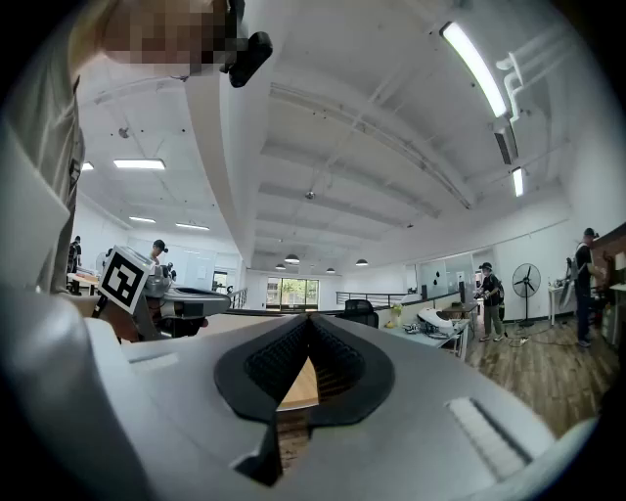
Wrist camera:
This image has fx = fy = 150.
From where the camera stands, is point column 307, row 136 or point column 439, row 205 closer? Format: JSON
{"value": "point column 307, row 136"}

Depth check: which is nearer the camera, point column 430, row 128 or point column 188, row 206? Format: JSON
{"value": "point column 430, row 128"}

depth of point column 379, row 166
I need it in centimetres. Format: JSON
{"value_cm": 274}

What distance separates point column 323, row 185 from the camera, in centimetres? Format: JSON
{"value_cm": 356}

Find the depth of point column 268, row 188. I need it in centimetres. Format: JSON
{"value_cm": 374}

Can you estimate how far point column 268, row 188 is from point column 323, row 185, in centimetres? Format: JSON
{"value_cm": 146}

